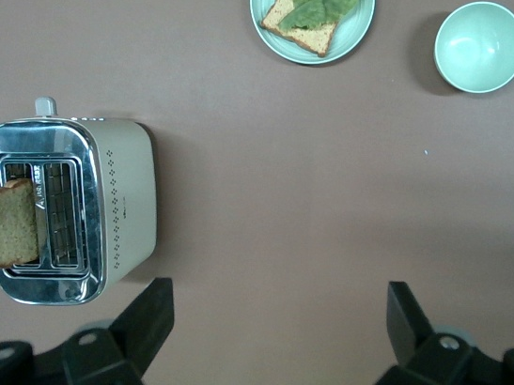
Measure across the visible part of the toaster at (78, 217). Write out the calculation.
Actual size ≈ 25.3 cm
Opposite edges: (78, 117), (78, 303)
Size in pixels = 303 − 117 = 186 px
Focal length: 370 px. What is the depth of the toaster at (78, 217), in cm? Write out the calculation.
Depth = focal length × actual size ÷ size in pixels = 370 × 25.3 ÷ 186 = 50.3 cm
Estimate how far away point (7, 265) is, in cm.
45.6
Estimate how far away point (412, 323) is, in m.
0.118
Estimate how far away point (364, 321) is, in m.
0.651
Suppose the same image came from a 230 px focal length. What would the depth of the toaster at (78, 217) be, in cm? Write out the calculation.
Depth = focal length × actual size ÷ size in pixels = 230 × 25.3 ÷ 186 = 31.3 cm
